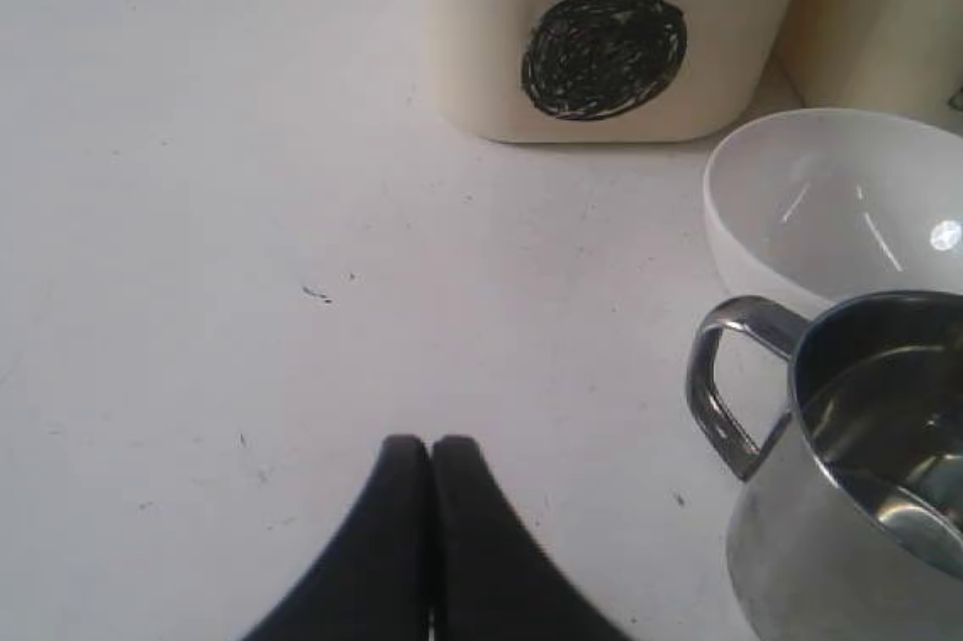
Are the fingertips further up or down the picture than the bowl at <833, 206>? down
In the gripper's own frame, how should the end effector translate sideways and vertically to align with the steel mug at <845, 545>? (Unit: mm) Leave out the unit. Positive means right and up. (86, -41)
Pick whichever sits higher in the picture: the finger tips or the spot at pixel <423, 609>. the finger tips
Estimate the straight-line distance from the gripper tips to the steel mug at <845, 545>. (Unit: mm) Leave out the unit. 104
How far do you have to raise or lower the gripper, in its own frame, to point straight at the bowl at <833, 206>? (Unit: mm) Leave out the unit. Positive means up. -24
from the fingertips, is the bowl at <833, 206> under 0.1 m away no
